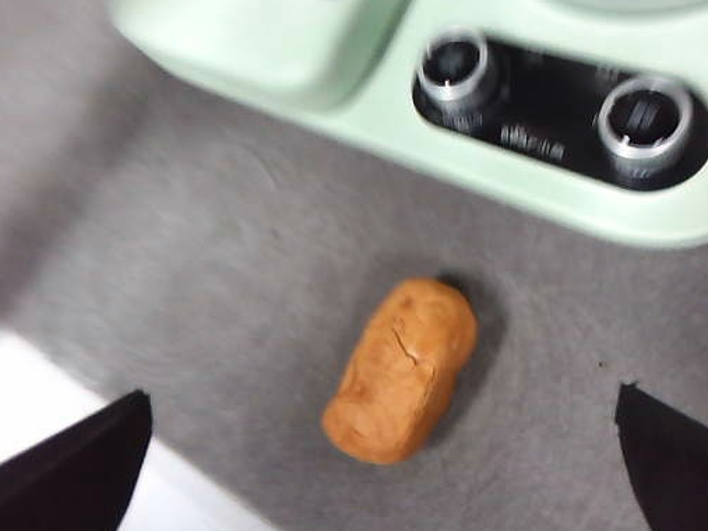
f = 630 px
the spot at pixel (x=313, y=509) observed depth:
0.34 metres.
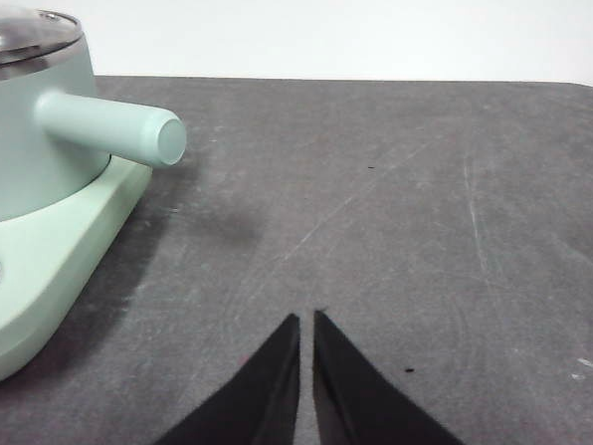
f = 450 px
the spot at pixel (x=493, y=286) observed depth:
0.31 metres.
